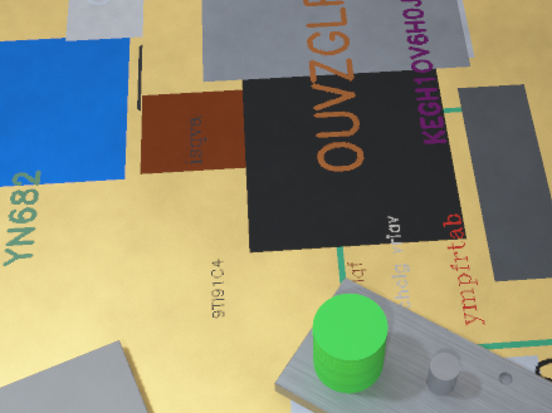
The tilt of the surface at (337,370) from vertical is 0°.
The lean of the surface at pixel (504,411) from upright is 90°.
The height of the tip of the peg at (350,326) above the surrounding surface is 1.5 inches.
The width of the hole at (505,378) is 0.3 inches.
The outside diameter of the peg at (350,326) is 1.4 inches.
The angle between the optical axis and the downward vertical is 34°.
